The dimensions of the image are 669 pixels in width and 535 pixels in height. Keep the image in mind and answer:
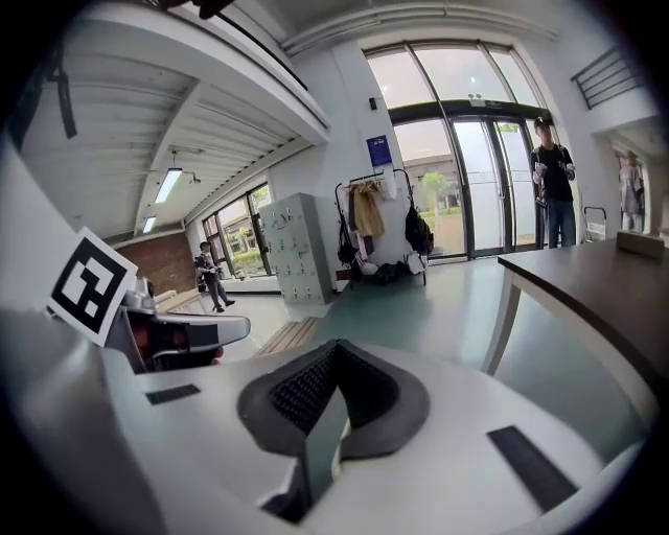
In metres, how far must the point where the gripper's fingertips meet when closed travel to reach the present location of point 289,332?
1.924

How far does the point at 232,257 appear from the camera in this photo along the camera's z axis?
14.271 feet

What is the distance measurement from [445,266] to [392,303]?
1.356 m

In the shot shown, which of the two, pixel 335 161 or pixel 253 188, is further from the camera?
pixel 253 188

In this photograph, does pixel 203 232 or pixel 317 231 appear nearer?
pixel 317 231

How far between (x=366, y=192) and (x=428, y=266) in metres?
1.587

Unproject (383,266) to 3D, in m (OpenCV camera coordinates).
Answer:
(0.681, 0.045, 2.231)

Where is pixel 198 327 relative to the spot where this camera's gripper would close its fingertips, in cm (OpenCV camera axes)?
(-12.0, 0.5, 0.5)

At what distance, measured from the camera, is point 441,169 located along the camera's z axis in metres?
2.048

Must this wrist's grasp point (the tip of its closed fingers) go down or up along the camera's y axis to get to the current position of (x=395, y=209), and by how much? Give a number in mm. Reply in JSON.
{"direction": "up", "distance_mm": 871}

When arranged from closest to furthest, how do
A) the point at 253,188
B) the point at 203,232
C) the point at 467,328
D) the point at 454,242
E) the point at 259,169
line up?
the point at 467,328 → the point at 454,242 → the point at 259,169 → the point at 253,188 → the point at 203,232

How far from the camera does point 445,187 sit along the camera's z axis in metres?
2.118

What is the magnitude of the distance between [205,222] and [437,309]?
261.91 inches

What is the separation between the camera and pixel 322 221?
2.691 meters

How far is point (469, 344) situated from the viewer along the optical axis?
879mm

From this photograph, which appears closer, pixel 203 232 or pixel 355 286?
pixel 355 286

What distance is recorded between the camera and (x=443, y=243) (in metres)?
2.415

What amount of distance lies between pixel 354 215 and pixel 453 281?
1580 millimetres

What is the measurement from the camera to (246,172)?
2.863m

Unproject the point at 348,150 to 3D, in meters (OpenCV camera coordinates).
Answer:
(0.197, -1.799, 2.192)

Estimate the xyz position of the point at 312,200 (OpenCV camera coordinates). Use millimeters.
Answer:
(-411, -1088, 2557)

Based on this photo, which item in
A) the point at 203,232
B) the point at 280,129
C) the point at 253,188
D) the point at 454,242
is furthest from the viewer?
the point at 203,232

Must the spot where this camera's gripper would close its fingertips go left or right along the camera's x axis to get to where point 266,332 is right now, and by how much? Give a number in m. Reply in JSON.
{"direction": "left", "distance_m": 1.038}

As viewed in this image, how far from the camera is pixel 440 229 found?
7.746 ft

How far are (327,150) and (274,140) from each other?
0.949 m

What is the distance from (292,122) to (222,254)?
4.599m

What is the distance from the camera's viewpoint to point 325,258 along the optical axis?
2826 millimetres
